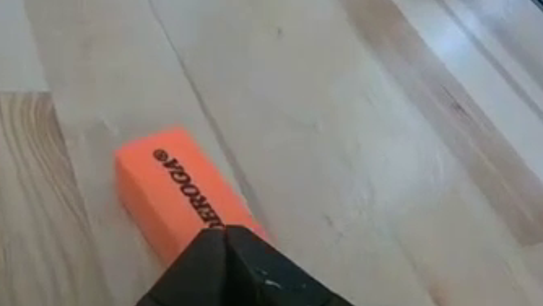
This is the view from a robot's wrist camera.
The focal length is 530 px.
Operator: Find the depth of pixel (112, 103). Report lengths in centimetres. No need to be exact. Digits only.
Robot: 14
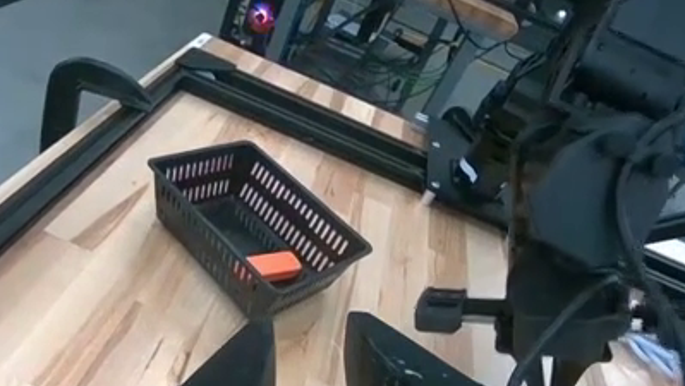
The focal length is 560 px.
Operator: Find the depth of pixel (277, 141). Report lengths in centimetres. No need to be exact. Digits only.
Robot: 63
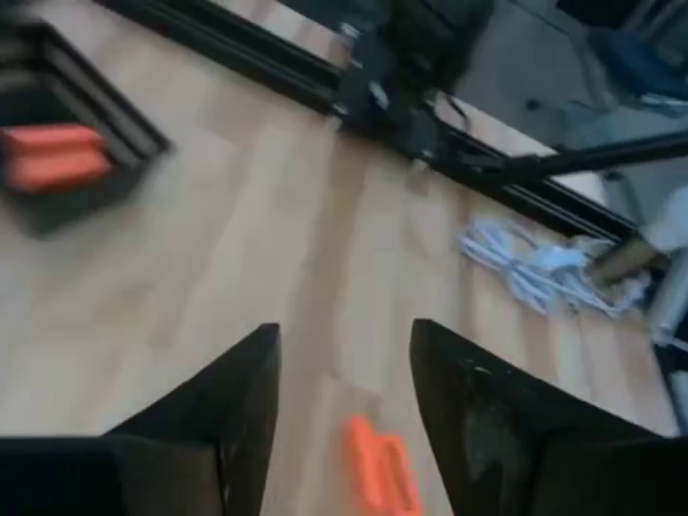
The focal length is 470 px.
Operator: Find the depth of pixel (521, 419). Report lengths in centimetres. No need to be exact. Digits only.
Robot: 6
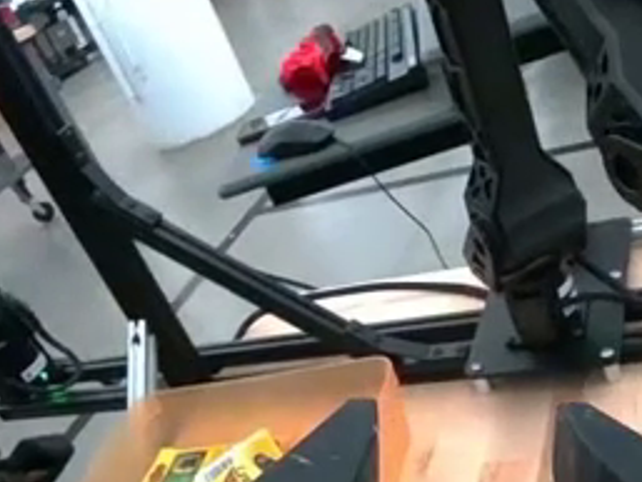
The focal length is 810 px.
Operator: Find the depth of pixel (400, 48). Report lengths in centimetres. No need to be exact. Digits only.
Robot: 129
